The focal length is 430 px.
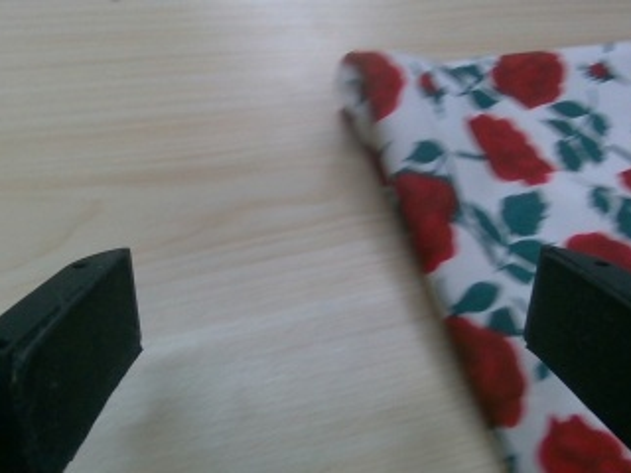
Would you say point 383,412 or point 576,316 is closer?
point 576,316

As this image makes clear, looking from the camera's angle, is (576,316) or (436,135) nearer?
(576,316)

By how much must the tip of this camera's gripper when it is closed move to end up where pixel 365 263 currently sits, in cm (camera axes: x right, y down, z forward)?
(1.4, 0.1, 3.3)

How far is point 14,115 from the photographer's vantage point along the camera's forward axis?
15.8 centimetres

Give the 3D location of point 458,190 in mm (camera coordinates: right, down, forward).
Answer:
(48, -16, 148)

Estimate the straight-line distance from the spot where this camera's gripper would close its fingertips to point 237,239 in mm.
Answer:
42

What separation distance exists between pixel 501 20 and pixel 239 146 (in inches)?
6.98

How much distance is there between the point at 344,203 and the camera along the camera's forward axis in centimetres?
15.9

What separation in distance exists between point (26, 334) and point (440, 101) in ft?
0.493

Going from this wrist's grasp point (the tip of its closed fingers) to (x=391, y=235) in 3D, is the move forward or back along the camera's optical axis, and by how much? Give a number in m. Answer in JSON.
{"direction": "forward", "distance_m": 0.040}

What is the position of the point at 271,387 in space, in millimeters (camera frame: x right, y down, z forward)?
(-13, 43, 120)

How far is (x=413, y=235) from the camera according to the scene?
0.141 meters

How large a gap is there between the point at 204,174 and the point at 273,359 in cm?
7.3

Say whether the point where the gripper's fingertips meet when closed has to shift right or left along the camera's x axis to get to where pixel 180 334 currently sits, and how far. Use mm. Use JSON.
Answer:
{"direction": "left", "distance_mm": 43}

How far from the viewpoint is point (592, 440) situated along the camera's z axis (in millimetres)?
121

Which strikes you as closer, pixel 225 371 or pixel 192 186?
pixel 225 371

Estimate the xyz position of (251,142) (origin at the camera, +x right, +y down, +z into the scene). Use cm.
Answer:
(-2.5, -3.7, 16.8)

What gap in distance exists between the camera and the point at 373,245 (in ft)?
0.496

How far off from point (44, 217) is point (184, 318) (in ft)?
0.198

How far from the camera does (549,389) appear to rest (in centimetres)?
12.5

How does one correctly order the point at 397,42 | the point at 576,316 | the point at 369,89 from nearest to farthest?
the point at 576,316 < the point at 369,89 < the point at 397,42

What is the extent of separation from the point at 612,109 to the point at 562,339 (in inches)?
6.16

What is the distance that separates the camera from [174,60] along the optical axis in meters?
0.188

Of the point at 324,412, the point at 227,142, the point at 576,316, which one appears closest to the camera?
the point at 576,316

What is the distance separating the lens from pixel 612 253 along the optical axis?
0.518 ft

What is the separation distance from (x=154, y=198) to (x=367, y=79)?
8.4 cm

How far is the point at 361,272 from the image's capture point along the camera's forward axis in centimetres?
14.5
